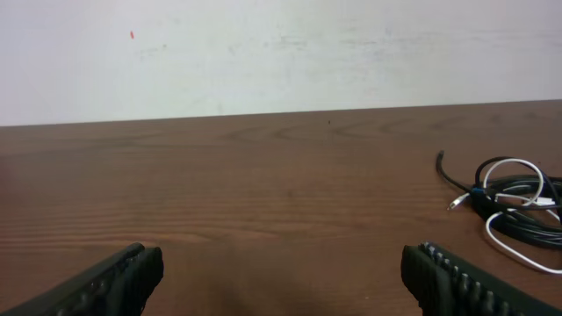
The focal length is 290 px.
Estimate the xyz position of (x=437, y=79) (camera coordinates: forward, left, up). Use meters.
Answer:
(0.615, -0.335, 0.172)

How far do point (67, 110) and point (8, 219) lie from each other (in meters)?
0.29

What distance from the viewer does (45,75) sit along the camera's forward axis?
1.743 ft

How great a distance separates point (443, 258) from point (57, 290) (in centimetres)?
10.0

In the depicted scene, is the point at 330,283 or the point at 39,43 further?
the point at 39,43

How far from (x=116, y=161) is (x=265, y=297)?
345mm

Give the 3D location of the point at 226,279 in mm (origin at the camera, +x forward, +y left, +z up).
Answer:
(272, 54, -116)

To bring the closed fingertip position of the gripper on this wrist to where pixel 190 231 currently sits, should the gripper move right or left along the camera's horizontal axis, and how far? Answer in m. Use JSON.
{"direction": "left", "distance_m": 0.105}

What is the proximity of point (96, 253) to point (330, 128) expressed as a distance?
1.351 feet

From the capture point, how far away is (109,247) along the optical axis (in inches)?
12.13

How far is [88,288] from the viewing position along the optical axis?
6.9cm

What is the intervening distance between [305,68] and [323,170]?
0.25m

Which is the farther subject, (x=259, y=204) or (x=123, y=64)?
(x=123, y=64)

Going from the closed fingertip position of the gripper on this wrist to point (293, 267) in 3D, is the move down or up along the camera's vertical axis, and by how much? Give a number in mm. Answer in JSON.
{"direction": "down", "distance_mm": 74}

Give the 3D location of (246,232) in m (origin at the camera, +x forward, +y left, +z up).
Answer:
(0.324, 0.042, -0.084)

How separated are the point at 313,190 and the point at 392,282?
0.15 m

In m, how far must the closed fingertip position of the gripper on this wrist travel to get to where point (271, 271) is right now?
0.20

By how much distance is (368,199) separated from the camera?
14.48 inches

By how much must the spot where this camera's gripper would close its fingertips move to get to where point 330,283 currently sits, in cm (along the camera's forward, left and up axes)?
(17.1, -4.5, -8.4)

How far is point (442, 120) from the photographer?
1.861ft

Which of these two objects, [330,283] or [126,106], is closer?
[330,283]

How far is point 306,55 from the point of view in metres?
0.56

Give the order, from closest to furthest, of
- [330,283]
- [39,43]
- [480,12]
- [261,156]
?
[330,283], [261,156], [39,43], [480,12]

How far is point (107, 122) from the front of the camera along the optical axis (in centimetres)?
58.9

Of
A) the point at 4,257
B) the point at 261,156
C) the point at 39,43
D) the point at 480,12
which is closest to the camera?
the point at 4,257

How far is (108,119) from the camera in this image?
0.58 m

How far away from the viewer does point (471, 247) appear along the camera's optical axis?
299 mm
